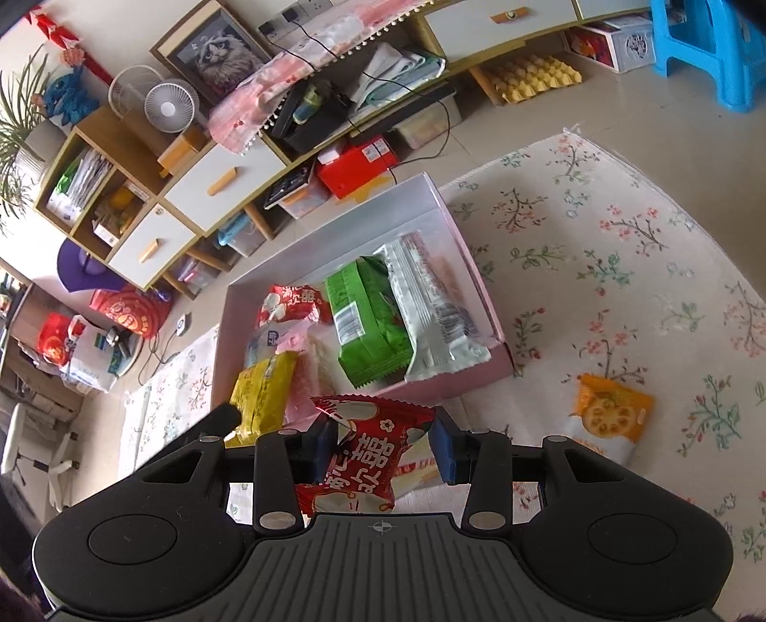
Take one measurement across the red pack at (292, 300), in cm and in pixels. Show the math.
Actual size ≈ 3.2 cm
Opposite edges: (292, 286), (294, 319)
Size in pixels = √((294 - 292)² + (319 - 286)²) = 33 px
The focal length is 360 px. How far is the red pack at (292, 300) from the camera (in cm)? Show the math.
Depth = focal length × actual size / size in pixels = 360 × 3.2 / 33 = 34.9 cm
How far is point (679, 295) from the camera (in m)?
0.179
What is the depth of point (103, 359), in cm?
138.9
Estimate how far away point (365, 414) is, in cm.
12.4
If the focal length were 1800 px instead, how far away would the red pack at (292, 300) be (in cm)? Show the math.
Depth = focal length × actual size / size in pixels = 1800 × 3.2 / 33 = 174.5 cm
